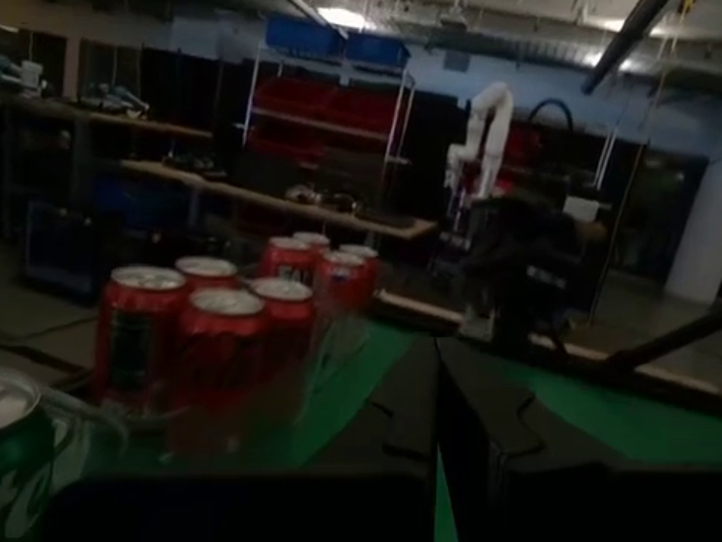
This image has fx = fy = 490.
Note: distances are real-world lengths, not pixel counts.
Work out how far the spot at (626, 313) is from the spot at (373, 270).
426 cm
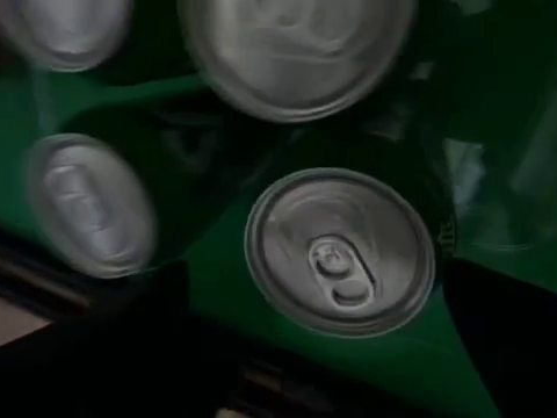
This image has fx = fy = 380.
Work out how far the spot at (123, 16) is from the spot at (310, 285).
9 cm
